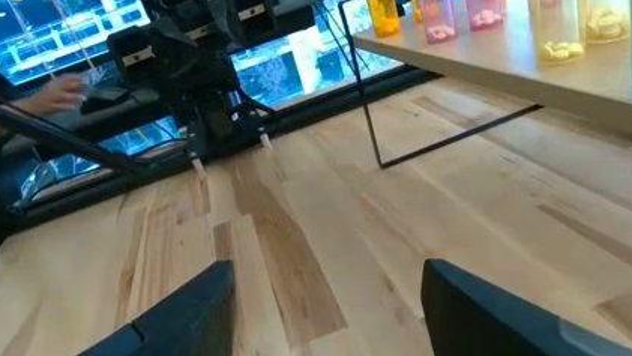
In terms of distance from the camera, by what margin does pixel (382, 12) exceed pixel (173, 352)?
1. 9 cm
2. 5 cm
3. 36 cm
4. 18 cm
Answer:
3
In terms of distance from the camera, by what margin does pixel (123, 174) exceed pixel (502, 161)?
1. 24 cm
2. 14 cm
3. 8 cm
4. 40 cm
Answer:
1
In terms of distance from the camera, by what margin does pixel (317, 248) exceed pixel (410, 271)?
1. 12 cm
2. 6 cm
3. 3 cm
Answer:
2
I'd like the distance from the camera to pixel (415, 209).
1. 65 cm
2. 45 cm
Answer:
2
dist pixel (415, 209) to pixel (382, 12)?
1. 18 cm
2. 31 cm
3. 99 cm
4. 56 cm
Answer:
1
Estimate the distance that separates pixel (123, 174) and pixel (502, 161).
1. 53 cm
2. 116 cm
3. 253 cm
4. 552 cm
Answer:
1
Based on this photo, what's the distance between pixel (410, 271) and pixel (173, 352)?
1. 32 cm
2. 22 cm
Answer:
1
